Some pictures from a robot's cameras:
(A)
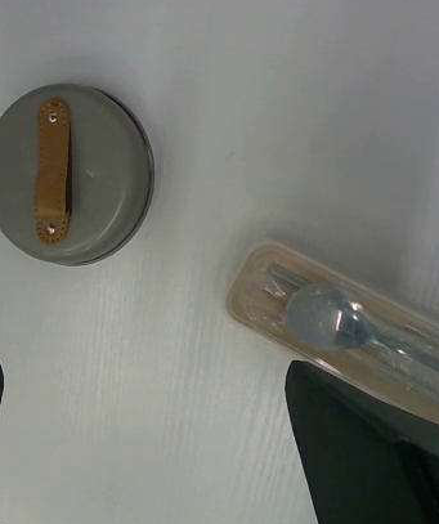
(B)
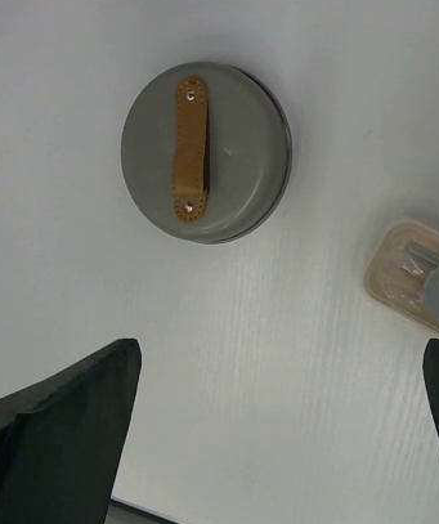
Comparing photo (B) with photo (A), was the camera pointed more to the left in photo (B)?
yes
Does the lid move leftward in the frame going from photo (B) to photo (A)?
yes
